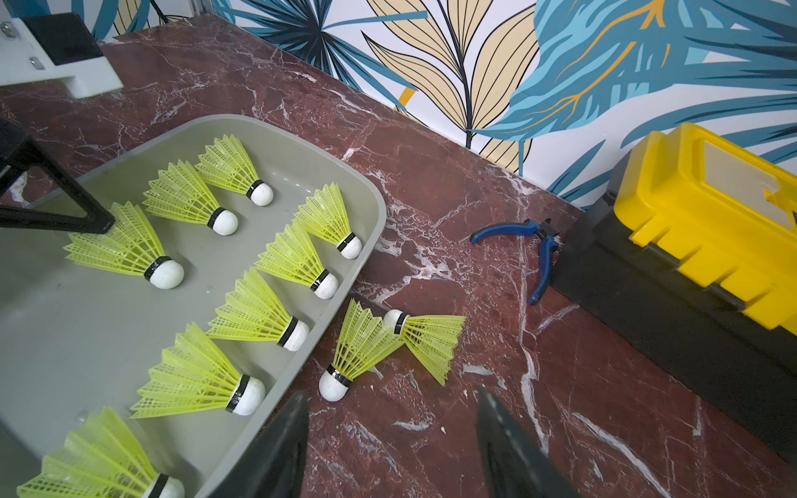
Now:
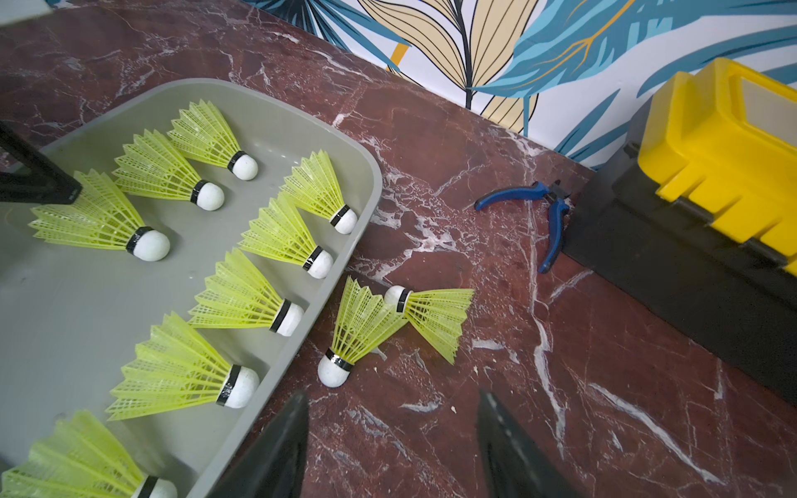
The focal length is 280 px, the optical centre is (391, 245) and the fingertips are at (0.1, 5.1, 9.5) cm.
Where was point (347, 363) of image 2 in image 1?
[346, 379]
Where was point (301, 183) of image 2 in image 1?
[313, 211]
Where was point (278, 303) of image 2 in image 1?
[287, 320]
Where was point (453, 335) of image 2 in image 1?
[444, 358]
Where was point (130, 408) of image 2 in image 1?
[152, 407]
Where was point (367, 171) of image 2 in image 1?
[373, 203]
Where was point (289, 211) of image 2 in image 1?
[301, 236]
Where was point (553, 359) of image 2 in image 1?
[539, 387]
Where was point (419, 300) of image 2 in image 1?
[415, 324]
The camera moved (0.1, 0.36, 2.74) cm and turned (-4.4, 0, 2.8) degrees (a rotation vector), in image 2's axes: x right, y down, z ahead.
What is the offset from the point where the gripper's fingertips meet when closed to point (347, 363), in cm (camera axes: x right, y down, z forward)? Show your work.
Match in image 1: (346, 379)
Lens distortion: small
With the camera's turn undone = (346, 379) rotated by (4.4, 0, -2.8) degrees = (353, 355)
Disparity in y = 355 − 363 = -8 px, too small to triangulate
Depth by eye ≈ 22.3 cm
Right of the camera ≈ -3.5 cm
Down from the camera ≈ 8.7 cm
Offset = (right, down, depth) − fingertips = (-3.5, 8.7, 22.3) − (0.1, 5.1, 9.5) = (-3.6, 3.6, 12.8) cm
Would closing now pinch that exact spot? no
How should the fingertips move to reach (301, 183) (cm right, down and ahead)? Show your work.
Match in image 1: (313, 211)
Lens distortion: small, but non-square pixels can throw off triangulation
Depth by eye ≈ 27.5 cm
Right of the camera ≈ -8.9 cm
Down from the camera ≈ -5.7 cm
Offset = (right, down, depth) − fingertips = (-8.9, -5.7, 27.5) − (0.1, 5.1, 9.5) = (-9.0, -10.8, 18.0) cm
Would closing now pinch that exact spot? no
